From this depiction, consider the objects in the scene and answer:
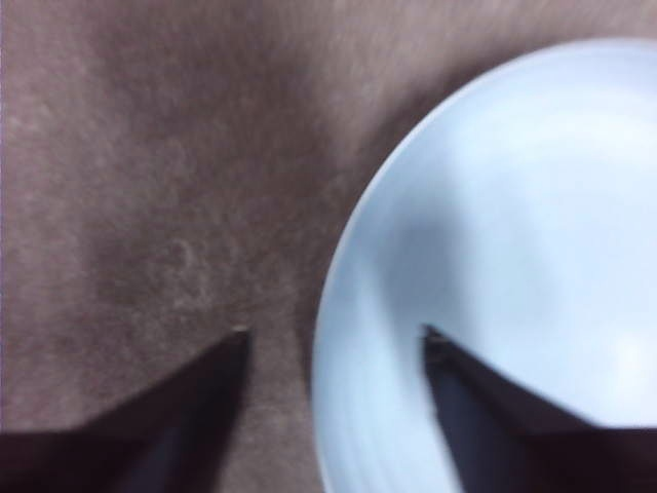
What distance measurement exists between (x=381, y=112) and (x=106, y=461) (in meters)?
0.145

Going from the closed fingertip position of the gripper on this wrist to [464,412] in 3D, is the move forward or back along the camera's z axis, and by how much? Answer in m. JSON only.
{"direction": "back", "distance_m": 0.031}

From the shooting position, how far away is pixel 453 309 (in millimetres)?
166

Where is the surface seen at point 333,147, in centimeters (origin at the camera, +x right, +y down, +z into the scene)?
(-0.1, -3.7, 17.2)

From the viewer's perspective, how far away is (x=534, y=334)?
17.0cm

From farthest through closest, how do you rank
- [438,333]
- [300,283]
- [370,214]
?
[300,283] → [370,214] → [438,333]

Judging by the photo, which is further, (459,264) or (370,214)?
(459,264)

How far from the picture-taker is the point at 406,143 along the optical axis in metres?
0.146

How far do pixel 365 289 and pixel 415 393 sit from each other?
1.62 inches

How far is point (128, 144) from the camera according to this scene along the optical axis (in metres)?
0.164

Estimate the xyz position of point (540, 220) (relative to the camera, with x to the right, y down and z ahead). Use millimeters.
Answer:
(75, -10, 172)

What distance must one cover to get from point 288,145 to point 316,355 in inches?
3.03

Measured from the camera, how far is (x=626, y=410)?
172 mm

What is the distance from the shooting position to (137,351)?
6.24 inches

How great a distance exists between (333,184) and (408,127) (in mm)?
36

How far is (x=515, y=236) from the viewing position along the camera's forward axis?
170mm

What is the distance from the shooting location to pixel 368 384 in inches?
6.30

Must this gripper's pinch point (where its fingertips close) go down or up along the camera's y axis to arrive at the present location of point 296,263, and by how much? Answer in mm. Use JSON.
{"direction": "up", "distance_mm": 21}

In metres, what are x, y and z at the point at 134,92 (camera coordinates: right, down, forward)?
(-0.071, -0.055, 0.166)

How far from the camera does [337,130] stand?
173 millimetres

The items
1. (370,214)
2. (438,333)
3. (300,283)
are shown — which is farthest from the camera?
(300,283)

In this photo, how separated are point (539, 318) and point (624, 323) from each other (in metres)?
0.033

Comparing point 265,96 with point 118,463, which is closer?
point 118,463

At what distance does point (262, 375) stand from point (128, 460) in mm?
93

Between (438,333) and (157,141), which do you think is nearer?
(438,333)

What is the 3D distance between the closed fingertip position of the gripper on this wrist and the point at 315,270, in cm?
4.0

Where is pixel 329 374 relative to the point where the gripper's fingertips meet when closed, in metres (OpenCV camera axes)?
(-0.002, 0.013, 0.014)
